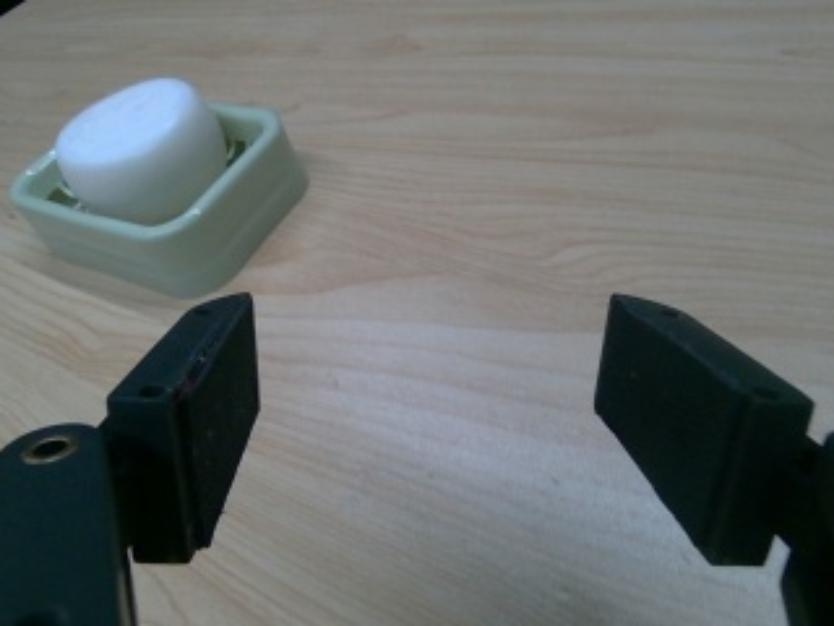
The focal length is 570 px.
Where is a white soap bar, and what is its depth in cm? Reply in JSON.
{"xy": [139, 149], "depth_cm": 21.7}
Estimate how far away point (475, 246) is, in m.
0.21
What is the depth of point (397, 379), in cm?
18.2
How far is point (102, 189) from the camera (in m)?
0.22
